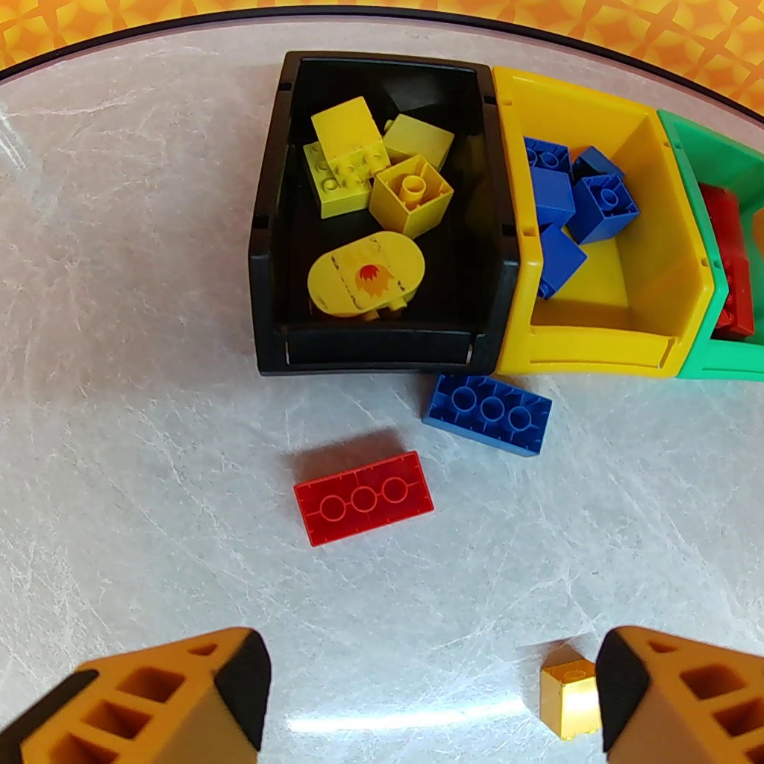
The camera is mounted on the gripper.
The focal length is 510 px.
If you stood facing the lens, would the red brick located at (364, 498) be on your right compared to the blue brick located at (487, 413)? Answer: yes
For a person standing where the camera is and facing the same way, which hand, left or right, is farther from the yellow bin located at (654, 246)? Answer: left
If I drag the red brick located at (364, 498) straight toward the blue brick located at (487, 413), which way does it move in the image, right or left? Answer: right
